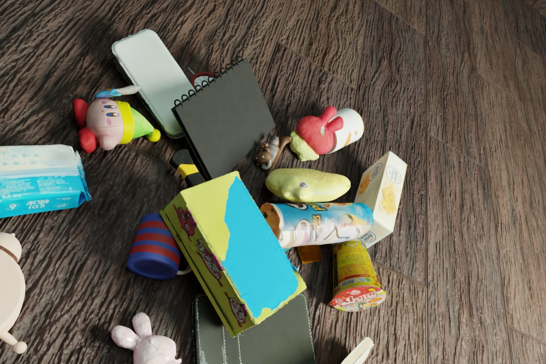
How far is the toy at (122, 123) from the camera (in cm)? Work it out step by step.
Edges: (80, 145), (159, 130)
Real span ≈ 13.7 cm
Apparent span = √((159 − 80)² + (145 − 130)²) = 80 px
Focal length ≈ 460 px
Depth = focal length × real span ÷ apparent span = 460 × 13.7 ÷ 80 = 78.8 cm
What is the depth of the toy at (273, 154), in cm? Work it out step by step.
Edges: (285, 136), (264, 170)
Real span ≈ 8.4 cm
Apparent span = √((285 − 264)² + (170 − 136)²) = 40 px
Depth = focal length × real span ÷ apparent span = 460 × 8.4 ÷ 40 = 96.6 cm
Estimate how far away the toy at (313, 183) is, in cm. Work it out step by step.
Edges: (265, 185), (351, 185)
Real span ≈ 16.5 cm
Apparent span = 351 − 265 = 86 px
Depth = focal length × real span ÷ apparent span = 460 × 16.5 ÷ 86 = 88.3 cm
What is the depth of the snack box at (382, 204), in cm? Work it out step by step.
Edges: (389, 151), (367, 247)
Real span ≈ 21.5 cm
Apparent span = √((389 − 367)² + (247 − 151)²) = 98 px
Depth = focal length × real span ÷ apparent span = 460 × 21.5 ÷ 98 = 100.9 cm
